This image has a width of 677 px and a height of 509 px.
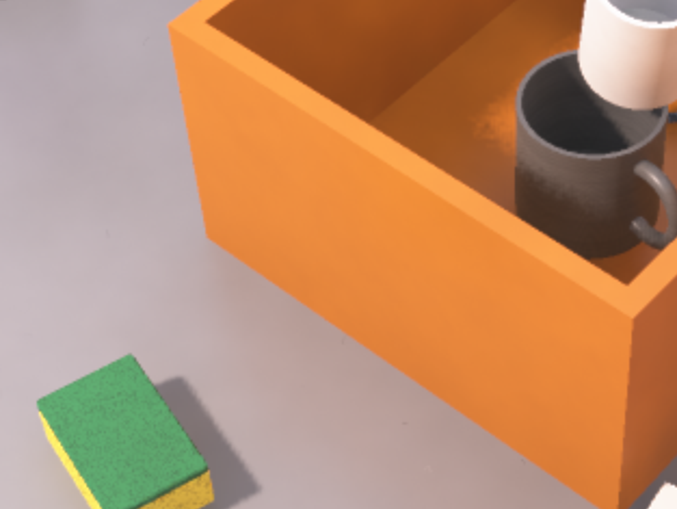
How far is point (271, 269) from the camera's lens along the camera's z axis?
1096 millimetres

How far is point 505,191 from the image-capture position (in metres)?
1.134

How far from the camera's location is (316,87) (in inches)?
43.81

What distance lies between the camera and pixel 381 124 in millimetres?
1176

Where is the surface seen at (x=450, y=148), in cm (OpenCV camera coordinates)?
(6.8, -6.4, 115.9)

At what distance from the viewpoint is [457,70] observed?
1201 millimetres

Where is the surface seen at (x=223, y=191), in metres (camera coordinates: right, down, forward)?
(-0.063, -0.035, 1.077)

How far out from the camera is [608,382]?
35.76 inches

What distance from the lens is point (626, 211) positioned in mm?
1070

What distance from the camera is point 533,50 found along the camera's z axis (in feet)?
3.963

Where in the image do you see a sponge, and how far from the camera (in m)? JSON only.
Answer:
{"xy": [126, 451], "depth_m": 0.998}
